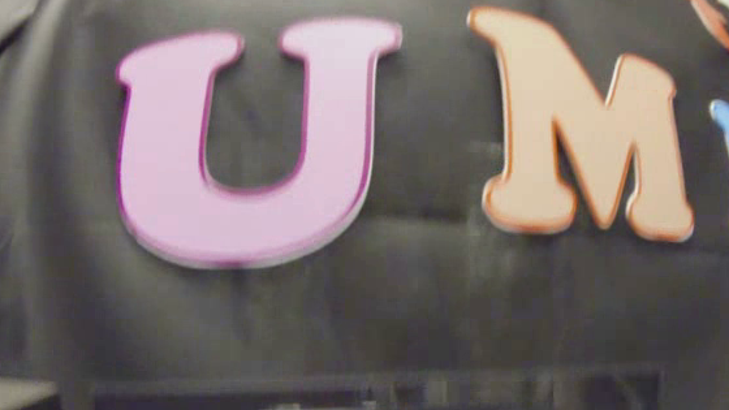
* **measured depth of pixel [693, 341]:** 39.2 cm.
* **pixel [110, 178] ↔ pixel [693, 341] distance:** 72.2 cm.
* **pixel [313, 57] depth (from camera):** 43.6 cm.
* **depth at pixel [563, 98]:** 44.3 cm.
